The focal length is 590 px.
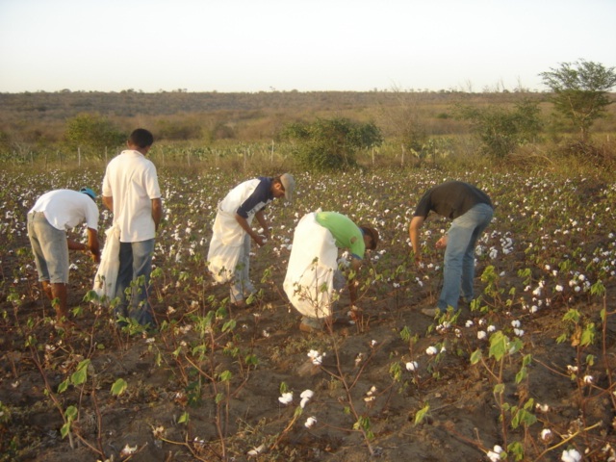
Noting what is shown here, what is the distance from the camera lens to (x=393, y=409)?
373cm

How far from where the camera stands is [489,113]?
19.3 metres

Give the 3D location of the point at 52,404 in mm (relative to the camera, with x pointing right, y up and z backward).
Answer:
(-1634, -1111, -3752)

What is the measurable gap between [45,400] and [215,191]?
32.0ft

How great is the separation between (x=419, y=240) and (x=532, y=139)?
48.0ft

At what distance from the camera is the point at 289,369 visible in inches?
170

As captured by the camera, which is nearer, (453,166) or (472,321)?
(472,321)

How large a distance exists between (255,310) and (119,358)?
1458mm

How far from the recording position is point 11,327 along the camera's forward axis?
202 inches

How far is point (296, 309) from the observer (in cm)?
528

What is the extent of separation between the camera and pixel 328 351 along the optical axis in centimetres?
454

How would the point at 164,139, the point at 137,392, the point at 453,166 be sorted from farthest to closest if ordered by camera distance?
the point at 164,139
the point at 453,166
the point at 137,392

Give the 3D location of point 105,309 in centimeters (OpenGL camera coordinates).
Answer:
(-190, -74, -551)

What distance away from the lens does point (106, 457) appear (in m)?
3.20

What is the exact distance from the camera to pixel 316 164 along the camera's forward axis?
18.1 metres

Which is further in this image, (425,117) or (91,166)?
(425,117)

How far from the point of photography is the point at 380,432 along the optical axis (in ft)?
11.2

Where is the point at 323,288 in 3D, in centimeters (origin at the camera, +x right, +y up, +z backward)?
(11, -38, -392)

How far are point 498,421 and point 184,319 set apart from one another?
2.92 metres

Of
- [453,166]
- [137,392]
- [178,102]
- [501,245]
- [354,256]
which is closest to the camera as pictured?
[137,392]

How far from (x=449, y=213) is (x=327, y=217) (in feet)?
3.95

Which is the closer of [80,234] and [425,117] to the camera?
[80,234]

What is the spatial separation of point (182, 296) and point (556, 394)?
3.52 metres
